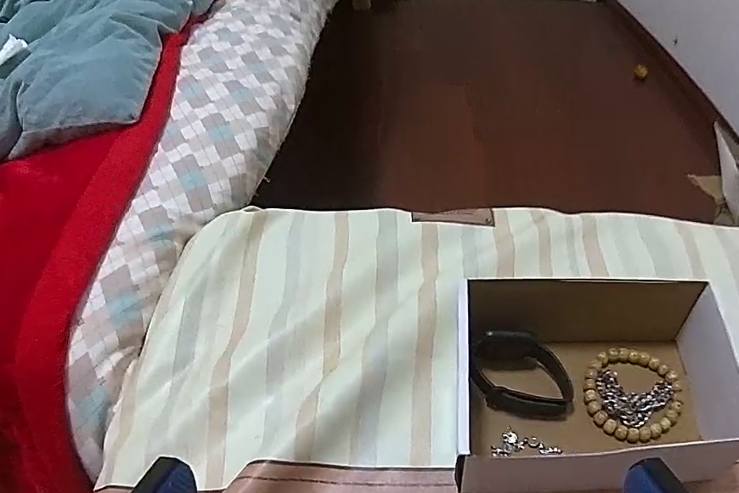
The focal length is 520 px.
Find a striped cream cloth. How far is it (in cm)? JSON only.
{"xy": [301, 336], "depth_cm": 38.7}
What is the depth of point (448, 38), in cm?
172.6
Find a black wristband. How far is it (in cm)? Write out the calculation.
Pixel: (494, 343)
Edge pixels: (521, 331), (521, 416)
Span in pixels = 416 - 331 = 85 px
Real span ≈ 5.8 cm
Depth = focal length · real span / span in pixels = 520 · 5.8 / 85 = 35.5 cm
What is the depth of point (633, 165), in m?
1.22
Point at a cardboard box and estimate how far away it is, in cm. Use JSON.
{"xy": [674, 320], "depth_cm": 35.0}
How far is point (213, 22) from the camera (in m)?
0.74
